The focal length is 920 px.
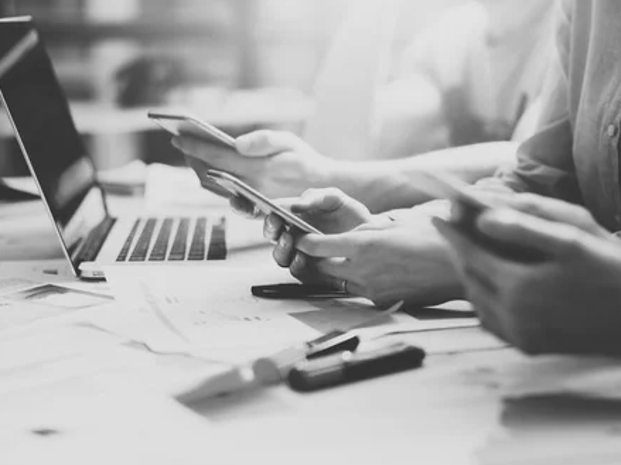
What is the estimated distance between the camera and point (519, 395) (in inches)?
28.4

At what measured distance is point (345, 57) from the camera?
6.59 feet

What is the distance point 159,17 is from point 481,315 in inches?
112

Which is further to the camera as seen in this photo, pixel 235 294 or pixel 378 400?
pixel 235 294

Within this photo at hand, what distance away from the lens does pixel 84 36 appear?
3.21 metres

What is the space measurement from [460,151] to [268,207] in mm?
602

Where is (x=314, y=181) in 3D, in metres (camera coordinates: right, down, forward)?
(0.01, -0.08, 1.39)

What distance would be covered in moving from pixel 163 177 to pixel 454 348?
1.05 metres

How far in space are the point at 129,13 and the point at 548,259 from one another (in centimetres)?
297

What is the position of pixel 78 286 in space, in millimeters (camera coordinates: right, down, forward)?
(-269, 62, 1064)

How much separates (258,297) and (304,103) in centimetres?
249

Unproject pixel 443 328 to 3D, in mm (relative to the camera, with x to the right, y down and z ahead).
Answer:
(130, 94, 894)

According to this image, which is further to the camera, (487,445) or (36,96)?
(36,96)

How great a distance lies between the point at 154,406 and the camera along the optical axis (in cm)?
70

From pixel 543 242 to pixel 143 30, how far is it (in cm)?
284

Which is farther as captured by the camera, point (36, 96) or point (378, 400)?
point (36, 96)

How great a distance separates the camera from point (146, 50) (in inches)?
132

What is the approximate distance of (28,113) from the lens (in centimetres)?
117

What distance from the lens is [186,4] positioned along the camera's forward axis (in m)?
3.44

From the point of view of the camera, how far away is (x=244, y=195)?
1.09 m

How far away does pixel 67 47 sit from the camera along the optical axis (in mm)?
3261

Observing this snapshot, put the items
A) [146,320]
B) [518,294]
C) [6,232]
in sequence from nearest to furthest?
[518,294] < [146,320] < [6,232]

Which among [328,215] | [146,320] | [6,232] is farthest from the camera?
[6,232]
